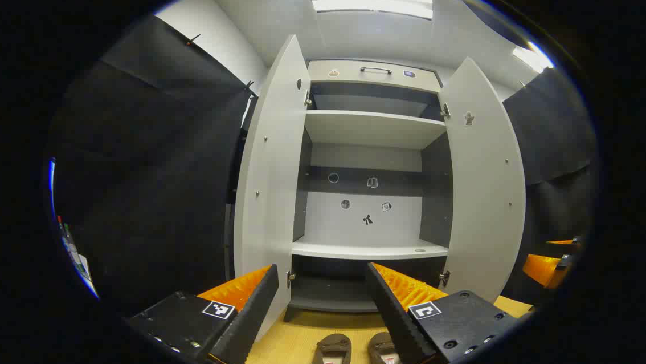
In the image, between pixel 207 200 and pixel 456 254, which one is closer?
pixel 456 254

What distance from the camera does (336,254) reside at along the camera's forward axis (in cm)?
43.8

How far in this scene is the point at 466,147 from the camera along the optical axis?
1.261 feet

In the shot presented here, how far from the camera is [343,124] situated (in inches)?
24.11

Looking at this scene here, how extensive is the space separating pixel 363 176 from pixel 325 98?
1.356ft

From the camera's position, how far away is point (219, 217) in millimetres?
1026

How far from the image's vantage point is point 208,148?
3.131ft

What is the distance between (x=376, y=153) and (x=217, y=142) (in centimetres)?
98.6

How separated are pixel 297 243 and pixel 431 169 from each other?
0.597m

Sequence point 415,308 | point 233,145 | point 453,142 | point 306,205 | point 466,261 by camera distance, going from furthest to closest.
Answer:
point 233,145 > point 306,205 > point 453,142 > point 466,261 > point 415,308

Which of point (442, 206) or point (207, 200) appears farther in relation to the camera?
point (207, 200)

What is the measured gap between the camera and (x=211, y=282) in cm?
84.0

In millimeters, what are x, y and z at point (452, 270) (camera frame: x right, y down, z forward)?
(375, 292, 372)

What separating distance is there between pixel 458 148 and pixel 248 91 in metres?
1.605

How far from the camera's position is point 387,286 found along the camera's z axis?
0.099 metres

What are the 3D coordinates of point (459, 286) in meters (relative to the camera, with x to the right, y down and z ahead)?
(0.368, 0.318, 0.308)

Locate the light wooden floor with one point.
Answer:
[285, 348]

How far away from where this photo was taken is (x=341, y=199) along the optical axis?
0.743m
